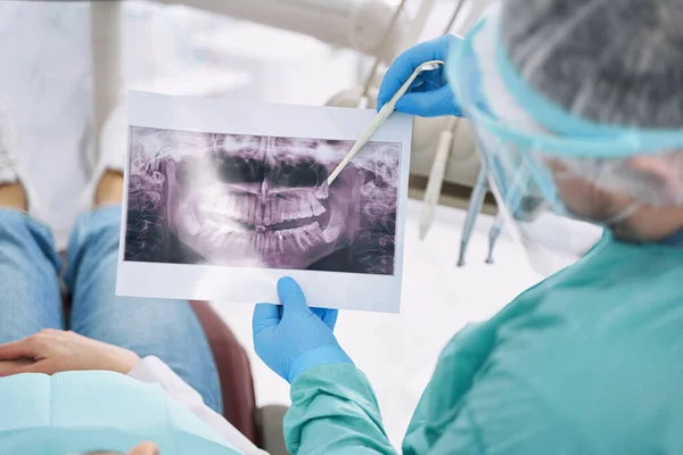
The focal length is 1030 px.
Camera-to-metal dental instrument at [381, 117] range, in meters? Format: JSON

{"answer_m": 1.076}

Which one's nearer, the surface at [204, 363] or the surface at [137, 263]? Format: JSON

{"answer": "surface at [137, 263]"}

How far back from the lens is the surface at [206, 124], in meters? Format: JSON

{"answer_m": 1.091}

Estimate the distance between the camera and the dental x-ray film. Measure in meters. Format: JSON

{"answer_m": 1.112}

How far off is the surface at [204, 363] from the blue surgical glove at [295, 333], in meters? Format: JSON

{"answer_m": 0.310}

